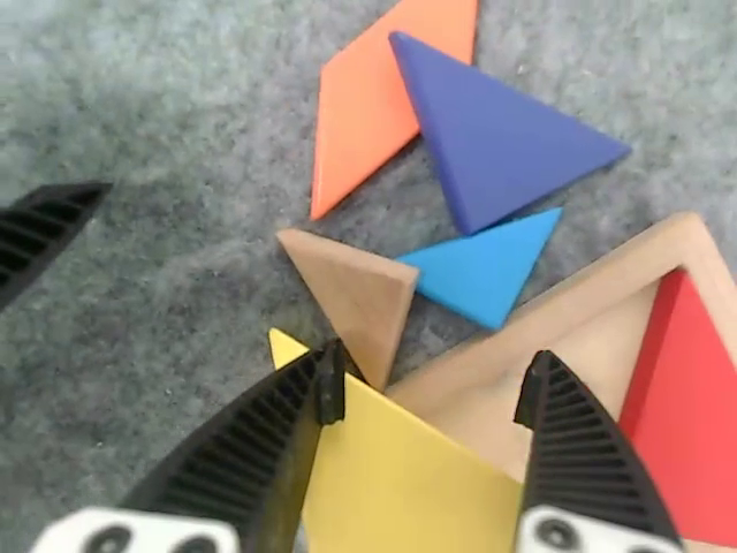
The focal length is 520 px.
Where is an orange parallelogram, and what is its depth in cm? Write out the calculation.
Position in the image: (375, 108)
Opposite edges: (343, 49), (417, 135)
Span in pixels = sqrt((417 - 343)^2 + (135 - 49)^2) = 113 px
Real span: about 2.8 cm
Depth = focal length * real span / span in pixels = 520 * 2.8 / 113 = 12.9 cm
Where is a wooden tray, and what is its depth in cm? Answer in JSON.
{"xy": [577, 318], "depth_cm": 13.8}
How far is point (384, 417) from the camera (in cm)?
11.9
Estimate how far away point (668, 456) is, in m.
0.144
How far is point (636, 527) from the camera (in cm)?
7.5
